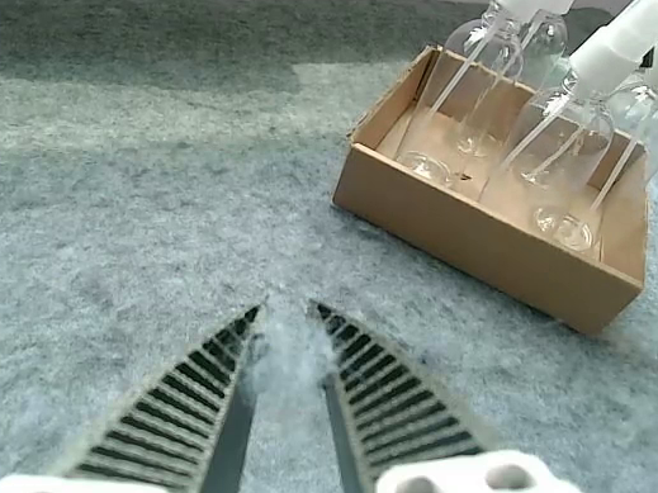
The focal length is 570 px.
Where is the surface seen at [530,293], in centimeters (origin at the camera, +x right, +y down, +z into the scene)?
(10.1, 2.4, 29.5)

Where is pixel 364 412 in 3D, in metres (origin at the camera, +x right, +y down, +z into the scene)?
(0.006, 0.028, 0.099)

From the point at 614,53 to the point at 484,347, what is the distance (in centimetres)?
13.9

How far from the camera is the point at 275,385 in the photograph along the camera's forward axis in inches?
4.79

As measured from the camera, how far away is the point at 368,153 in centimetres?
28.5

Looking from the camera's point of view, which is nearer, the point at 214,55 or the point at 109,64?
the point at 109,64

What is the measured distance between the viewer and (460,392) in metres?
0.253

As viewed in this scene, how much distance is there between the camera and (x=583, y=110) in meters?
0.256

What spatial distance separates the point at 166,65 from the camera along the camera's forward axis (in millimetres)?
371

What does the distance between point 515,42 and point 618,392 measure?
17.6cm

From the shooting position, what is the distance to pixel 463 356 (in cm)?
26.7

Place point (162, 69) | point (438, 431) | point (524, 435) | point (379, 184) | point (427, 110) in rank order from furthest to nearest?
point (162, 69), point (427, 110), point (379, 184), point (524, 435), point (438, 431)

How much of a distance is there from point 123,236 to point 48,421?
9.2 centimetres

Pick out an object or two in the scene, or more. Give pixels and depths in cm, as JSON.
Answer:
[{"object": "box", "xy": [470, 233], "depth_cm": 28.8}]

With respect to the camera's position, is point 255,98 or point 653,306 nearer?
point 653,306

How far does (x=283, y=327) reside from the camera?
12.6 cm

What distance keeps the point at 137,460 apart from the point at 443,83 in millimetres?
271

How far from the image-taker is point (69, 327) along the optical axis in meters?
0.224
